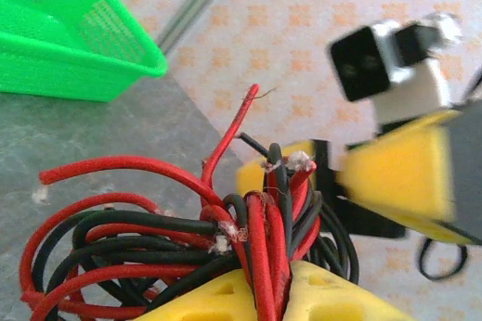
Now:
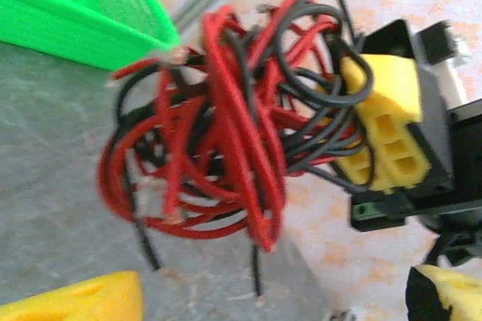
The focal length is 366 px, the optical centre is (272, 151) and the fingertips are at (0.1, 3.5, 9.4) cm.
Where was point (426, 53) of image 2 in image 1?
[400, 52]
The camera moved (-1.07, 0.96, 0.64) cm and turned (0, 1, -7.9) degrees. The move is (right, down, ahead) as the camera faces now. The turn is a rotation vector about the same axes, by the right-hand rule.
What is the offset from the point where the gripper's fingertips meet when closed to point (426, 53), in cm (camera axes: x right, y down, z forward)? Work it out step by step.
Match in image 1: (400, 52)
Lens distortion: small
Without the rotation = (400, 52) rotated by (0, -1, 7.9) degrees = (405, 71)
Parallax in x = 405 - 426 = -21 px
Pixels from centre = 405 - 272 = 133 px
Depth = (focal length * move right - pixels from centre * move ahead) / parallax = (366 * (-1.07) - 133 * 0.64) / (-21) = (-391.62 - 85.12) / (-21) = -476.74 / (-21) = 22.7 cm
Right of the camera = (x - centre x) * depth / focal length = (426 - 272) * 22.7 / 366 = 9.6 cm
Down from the camera = (y - centre y) * depth / focal length = (53 - 151) * 22.7 / 366 = -6.1 cm
From the fingertips = (right, down, depth) - fingertips = (9.6, -6.1, 22.7) - (0.1, 3.5, 9.4) = (9.5, -9.6, 13.3) cm
Between the fingers? no
